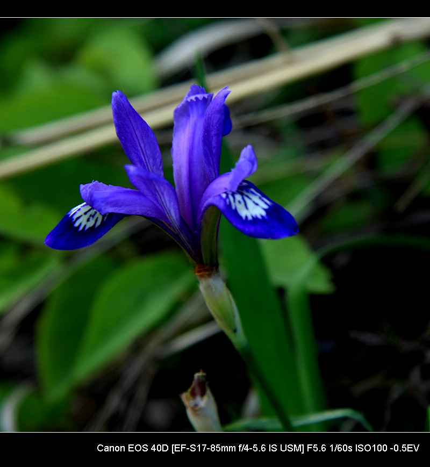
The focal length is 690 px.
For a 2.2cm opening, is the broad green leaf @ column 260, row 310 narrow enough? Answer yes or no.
yes
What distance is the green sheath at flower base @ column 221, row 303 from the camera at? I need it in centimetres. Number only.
14.2
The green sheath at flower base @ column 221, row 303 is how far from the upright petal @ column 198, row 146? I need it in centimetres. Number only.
3.3
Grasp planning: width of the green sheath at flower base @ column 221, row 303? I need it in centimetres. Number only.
0.5
